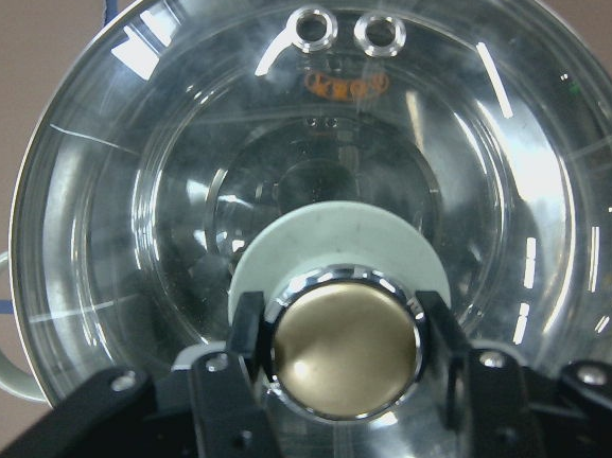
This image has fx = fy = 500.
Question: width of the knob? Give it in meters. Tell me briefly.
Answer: I'd put it at 0.036 meters.

